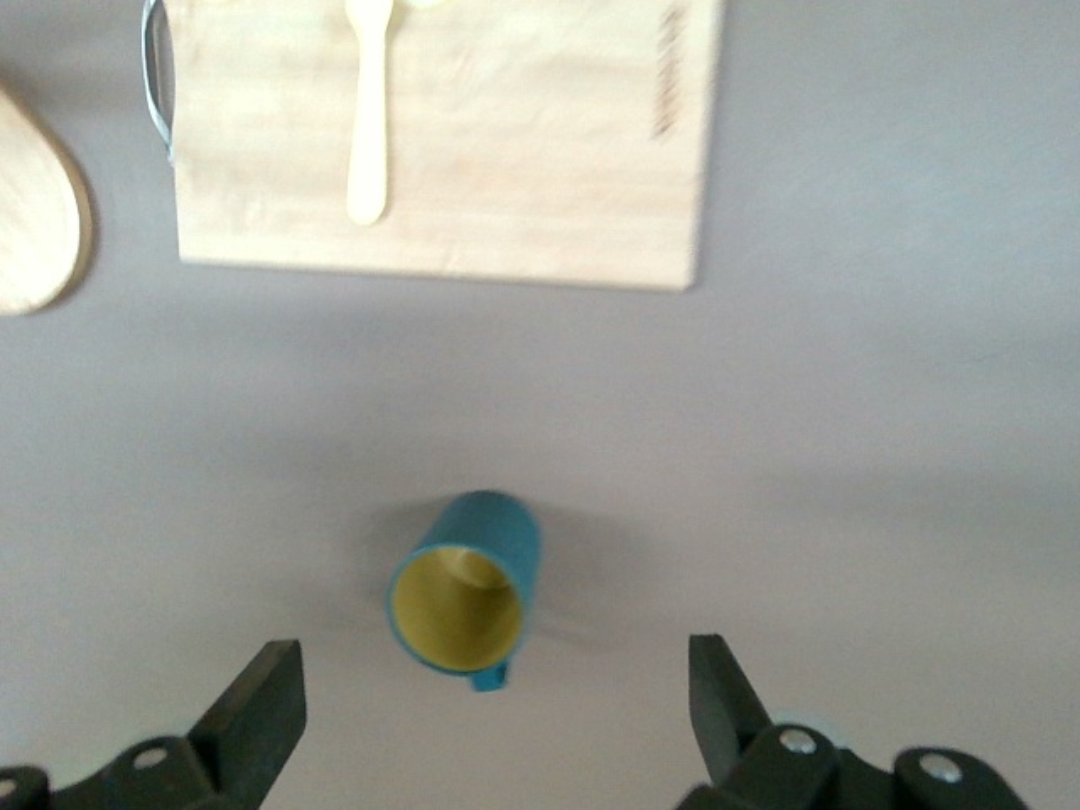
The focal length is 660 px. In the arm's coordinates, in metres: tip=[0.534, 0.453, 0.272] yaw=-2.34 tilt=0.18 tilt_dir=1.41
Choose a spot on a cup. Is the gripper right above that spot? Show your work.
Cup: pixel (491, 662)
Spot straight below the gripper: (583, 409)
Error right in the picture ≈ -0.047 m
Error up in the picture ≈ -0.131 m
Picture right, in the arm's axes = (cos(yaw), sin(yaw)) = (cos(-2.34), sin(-2.34)) = (-0.696, -0.718)
Picture up, in the arm's axes = (-sin(yaw), cos(yaw)) = (0.718, -0.696)
Move = error right * picture right + error up * picture up = -0.047 * (-0.696, -0.718) + (-0.131) * (0.718, -0.696) = (-0.061, 0.125) m
New position = tip + move = (0.534, 0.453) + (-0.061, 0.125) = (0.473, 0.578) m
Length of the move = sqrt((-0.061)^2 + 0.125^2) = 0.139 m
Lined up (within 0.02 m)? 0.139 >= 0.02, so no
